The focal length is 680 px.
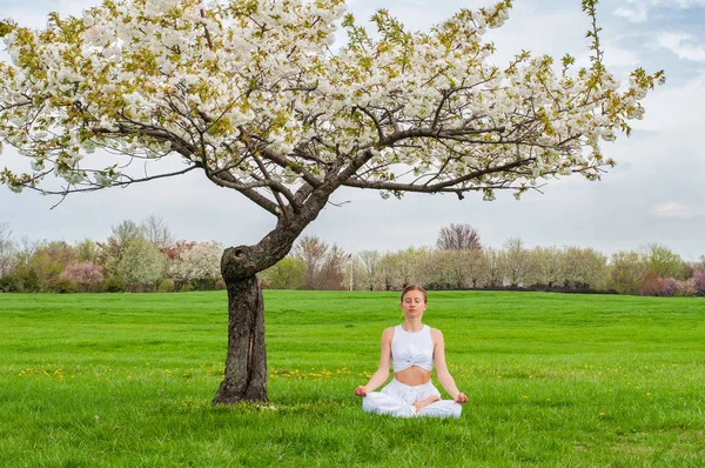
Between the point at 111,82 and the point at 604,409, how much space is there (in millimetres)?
7779

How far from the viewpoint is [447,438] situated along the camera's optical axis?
755 centimetres

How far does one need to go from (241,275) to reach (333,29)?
3.55 metres

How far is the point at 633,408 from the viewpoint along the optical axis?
9477mm

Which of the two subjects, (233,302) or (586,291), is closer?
(233,302)

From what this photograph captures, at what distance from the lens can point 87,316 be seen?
37500mm

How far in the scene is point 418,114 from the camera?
29.0 feet

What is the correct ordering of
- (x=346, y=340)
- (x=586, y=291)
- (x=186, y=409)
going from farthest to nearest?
1. (x=586, y=291)
2. (x=346, y=340)
3. (x=186, y=409)

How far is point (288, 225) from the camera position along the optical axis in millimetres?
9336

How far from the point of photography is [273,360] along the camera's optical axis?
18.6 metres

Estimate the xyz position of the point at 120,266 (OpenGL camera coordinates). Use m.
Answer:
(-24.55, -3.42, -72.25)

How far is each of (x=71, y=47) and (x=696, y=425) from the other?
888cm

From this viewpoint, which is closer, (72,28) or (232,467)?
(232,467)

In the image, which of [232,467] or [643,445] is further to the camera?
[643,445]

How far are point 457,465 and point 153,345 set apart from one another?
63.6 feet

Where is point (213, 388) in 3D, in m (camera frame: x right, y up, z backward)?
(-2.53, -2.80, -12.40)

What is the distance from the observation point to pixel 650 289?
7762cm

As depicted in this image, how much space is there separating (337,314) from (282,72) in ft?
103

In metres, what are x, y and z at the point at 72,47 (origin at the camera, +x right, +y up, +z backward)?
(-3.17, 2.11, -7.73)

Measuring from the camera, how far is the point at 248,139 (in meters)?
7.93

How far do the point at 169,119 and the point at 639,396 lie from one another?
809cm

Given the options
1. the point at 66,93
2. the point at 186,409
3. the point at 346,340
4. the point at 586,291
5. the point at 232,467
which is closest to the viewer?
the point at 232,467

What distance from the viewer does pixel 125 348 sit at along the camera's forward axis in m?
23.3
